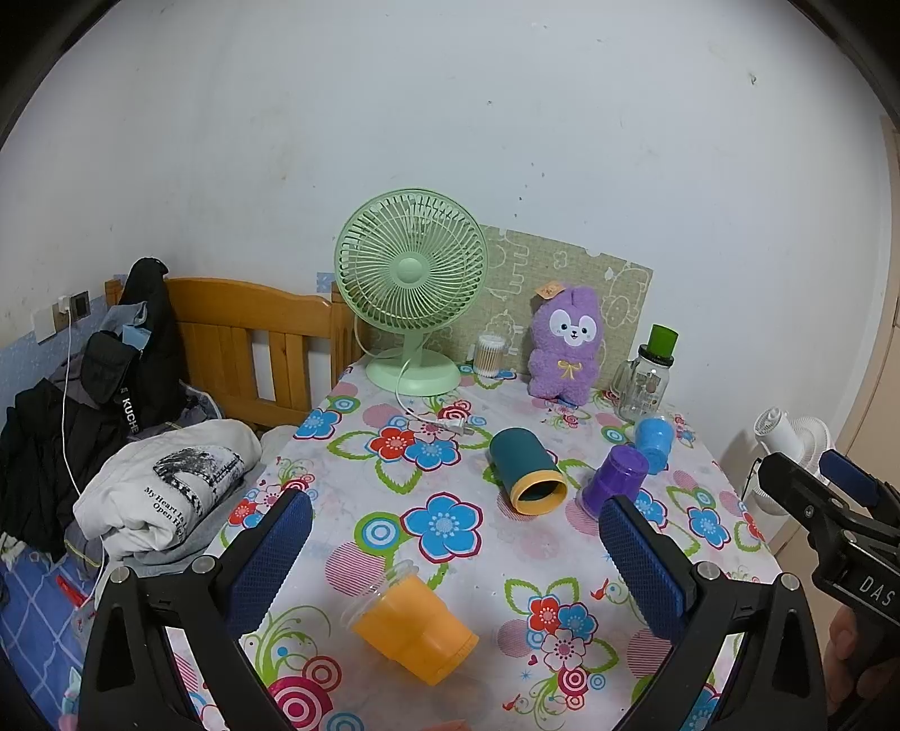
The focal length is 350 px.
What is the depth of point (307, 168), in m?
0.558
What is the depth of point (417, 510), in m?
0.355
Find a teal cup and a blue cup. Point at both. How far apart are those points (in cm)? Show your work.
Teal cup: at (526, 469), depth ~ 35.8 cm
Blue cup: at (653, 442), depth ~ 45.0 cm
Gap across the image ~ 22.3 cm
Depth gap = 45.0 - 35.8 = 9.2 cm
Straight-line distance = sqrt(gap across the image**2 + depth gap**2) = sqrt(22.3**2 + 9.2**2) = 24.1 cm
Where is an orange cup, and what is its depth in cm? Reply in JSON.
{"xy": [416, 625], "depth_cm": 18.7}
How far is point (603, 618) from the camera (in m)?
0.249
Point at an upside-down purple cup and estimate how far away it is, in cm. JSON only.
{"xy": [612, 480], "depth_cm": 34.9}
